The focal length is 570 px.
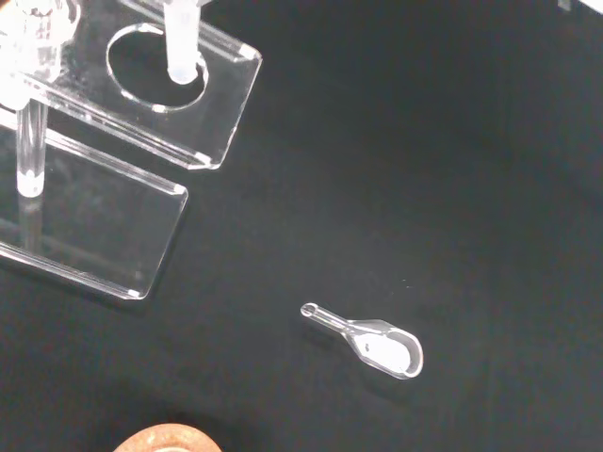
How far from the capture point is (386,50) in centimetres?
60.3

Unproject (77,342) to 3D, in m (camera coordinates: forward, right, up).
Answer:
(0.375, -0.146, -0.075)

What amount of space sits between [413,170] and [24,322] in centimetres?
35.5

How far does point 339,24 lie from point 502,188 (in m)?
0.237

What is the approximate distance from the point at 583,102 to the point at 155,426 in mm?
623

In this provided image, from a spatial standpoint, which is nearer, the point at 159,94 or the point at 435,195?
the point at 159,94

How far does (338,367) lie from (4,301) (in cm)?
23.6

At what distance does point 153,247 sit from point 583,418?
1.328 feet

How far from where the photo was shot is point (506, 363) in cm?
50.8

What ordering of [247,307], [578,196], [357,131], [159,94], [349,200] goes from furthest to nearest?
[578,196]
[357,131]
[349,200]
[159,94]
[247,307]

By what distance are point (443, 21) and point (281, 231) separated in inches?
13.92

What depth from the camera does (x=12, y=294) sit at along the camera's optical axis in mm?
370

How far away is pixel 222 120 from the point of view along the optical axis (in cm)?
26.9

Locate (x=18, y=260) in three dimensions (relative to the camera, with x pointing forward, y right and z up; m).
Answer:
(0.379, -0.186, -0.022)

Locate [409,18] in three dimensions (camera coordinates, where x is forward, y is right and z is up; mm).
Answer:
(638, 116, 230)

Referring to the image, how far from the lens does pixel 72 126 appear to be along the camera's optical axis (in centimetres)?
42.9

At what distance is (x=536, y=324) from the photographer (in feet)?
1.769

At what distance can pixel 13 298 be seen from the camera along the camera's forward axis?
14.54 inches

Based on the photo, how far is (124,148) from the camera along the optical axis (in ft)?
1.443

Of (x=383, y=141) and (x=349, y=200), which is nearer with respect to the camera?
(x=349, y=200)

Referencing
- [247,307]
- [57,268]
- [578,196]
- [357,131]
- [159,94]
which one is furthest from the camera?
[578,196]

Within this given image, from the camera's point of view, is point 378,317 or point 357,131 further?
point 357,131

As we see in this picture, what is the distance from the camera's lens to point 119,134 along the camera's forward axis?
0.256m
